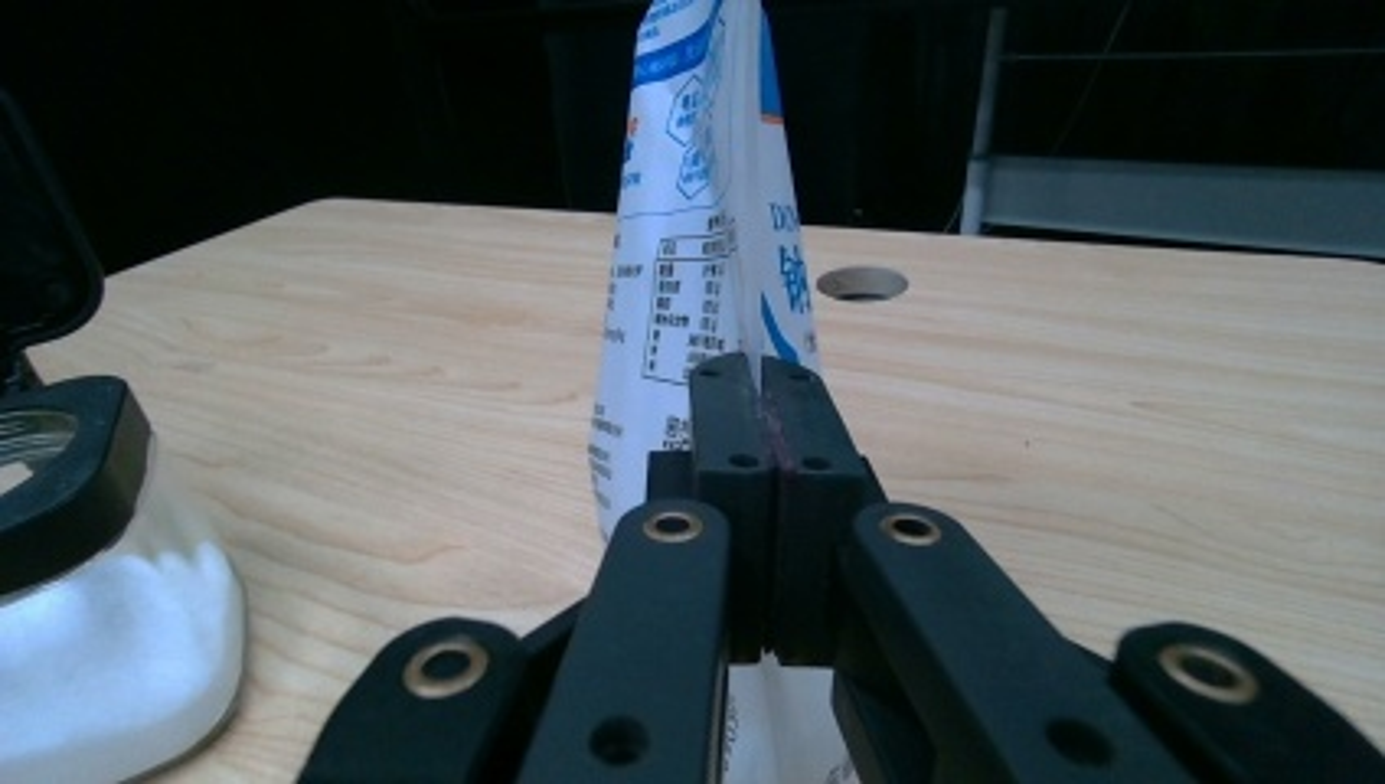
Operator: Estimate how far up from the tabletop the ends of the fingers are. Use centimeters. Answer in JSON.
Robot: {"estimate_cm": 9.7}
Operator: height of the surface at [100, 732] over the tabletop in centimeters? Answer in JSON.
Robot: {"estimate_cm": 2.2}
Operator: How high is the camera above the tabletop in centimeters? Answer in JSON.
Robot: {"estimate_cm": 16.2}
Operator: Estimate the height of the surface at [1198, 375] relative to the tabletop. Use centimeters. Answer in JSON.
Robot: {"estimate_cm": 0.0}
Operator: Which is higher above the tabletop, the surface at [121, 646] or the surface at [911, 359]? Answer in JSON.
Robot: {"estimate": "surface at [121, 646]"}
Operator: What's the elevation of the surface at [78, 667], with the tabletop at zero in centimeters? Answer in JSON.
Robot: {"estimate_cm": 3.2}
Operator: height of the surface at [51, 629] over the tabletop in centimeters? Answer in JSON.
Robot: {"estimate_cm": 3.8}
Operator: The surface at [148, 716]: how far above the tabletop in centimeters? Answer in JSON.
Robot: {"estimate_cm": 1.9}
